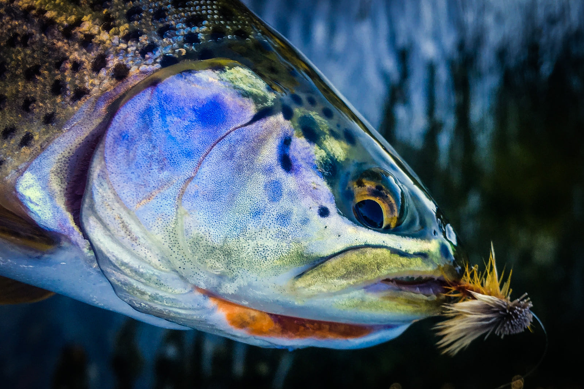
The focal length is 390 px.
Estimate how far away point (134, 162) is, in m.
0.083
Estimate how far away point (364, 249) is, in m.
0.082
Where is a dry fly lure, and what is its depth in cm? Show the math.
Position in the image: (481, 309)
Edges: (437, 342), (526, 294)
Size in the image = sqrt((526 - 437)**2 + (342 - 294)**2) = 101 px
Actual size ~ 2.5 cm
Distance from the camera = focal length * actual size / size in the image = 390 * 2.5 / 101 = 9.7 cm
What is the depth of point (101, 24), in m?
0.091
